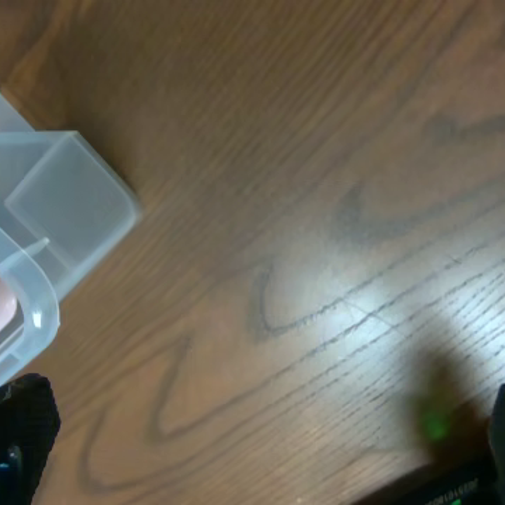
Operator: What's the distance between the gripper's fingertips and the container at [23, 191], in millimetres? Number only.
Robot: 272
